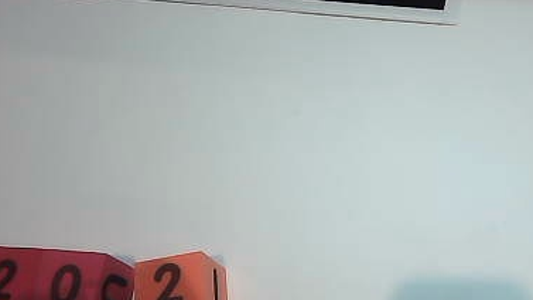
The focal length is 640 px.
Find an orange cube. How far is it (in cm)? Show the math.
Pixel: (181, 296)
Edges: (135, 293), (226, 293)
Apparent span = 226 − 135 = 91 px
Actual span ≈ 6.6 cm
Depth = focal length × actual span / apparent span = 640 × 6.6 / 91 = 46.4 cm
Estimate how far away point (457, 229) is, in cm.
48.9
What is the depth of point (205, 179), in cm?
53.7
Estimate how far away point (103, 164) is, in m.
0.56
